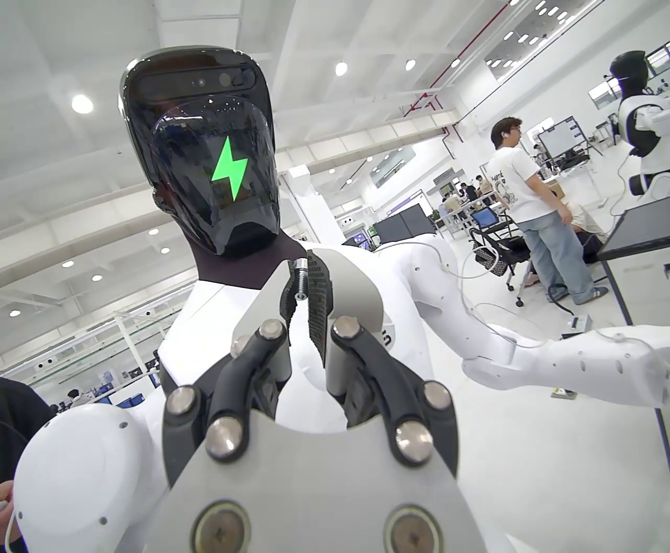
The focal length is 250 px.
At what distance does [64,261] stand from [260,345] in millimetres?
5962

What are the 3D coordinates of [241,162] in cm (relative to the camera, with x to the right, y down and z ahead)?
(-9.2, -11.7, 27.7)

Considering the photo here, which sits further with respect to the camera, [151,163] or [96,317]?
[96,317]

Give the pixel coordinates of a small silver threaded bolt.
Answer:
(300, 280)

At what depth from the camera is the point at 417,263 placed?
383mm

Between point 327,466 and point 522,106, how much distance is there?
8002mm

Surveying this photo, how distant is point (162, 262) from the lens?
5861 mm

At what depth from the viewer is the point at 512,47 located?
5170 millimetres

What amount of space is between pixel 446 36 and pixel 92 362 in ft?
33.021

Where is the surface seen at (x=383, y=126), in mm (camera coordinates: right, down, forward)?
(1580, -3704, 6446)

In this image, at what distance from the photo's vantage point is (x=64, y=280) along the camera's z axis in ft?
16.007

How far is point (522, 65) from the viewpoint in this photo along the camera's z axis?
509.8cm

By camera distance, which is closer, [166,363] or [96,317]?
[166,363]

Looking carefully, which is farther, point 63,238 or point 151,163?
point 63,238

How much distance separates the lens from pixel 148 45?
9.517 ft

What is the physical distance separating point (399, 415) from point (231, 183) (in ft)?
0.928

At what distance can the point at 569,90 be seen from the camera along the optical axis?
4550mm

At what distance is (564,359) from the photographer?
1.208ft
